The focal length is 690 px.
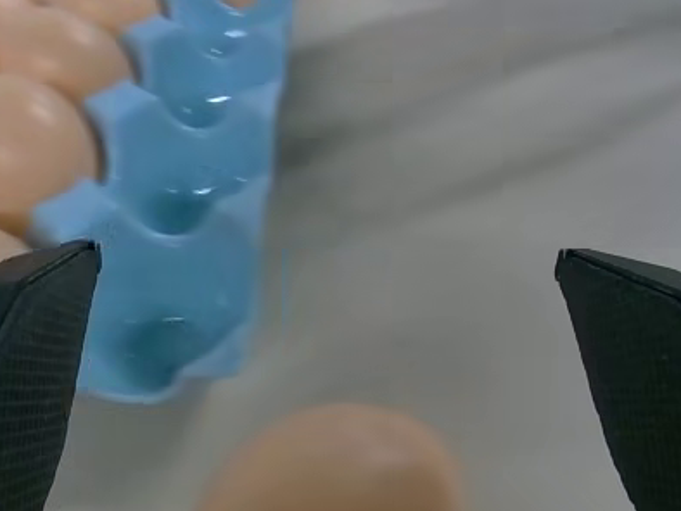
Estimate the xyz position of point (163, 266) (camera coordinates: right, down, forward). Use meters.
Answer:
(-0.042, 0.003, 0.158)

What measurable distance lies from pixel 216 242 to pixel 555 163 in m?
0.12

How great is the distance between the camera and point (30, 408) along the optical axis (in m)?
0.07

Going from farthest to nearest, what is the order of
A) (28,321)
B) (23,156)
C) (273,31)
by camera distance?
(273,31)
(23,156)
(28,321)

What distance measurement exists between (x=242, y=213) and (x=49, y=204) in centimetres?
4.7

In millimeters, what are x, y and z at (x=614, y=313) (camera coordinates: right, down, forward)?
(35, 7, 92)

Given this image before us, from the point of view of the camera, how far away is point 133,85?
19.5 centimetres

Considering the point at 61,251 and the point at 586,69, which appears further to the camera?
the point at 586,69

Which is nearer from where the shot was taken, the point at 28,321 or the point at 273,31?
the point at 28,321

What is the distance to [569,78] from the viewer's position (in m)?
0.26

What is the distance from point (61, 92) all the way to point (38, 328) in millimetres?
135

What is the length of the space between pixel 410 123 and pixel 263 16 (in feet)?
0.22

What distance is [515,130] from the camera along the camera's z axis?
241 mm

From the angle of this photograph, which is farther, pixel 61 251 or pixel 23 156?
pixel 23 156

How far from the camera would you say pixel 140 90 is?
191 millimetres

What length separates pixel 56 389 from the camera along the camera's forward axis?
3.22 inches

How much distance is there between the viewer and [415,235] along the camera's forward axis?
20.7cm

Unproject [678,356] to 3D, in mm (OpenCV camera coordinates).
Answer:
(37, 11, 78)

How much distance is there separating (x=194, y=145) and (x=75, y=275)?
10.7 cm

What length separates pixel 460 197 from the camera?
21.7 cm

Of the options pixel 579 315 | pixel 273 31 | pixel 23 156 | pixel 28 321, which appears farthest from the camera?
pixel 273 31

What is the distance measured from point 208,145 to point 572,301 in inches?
4.71

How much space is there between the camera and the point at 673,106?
24.2 cm
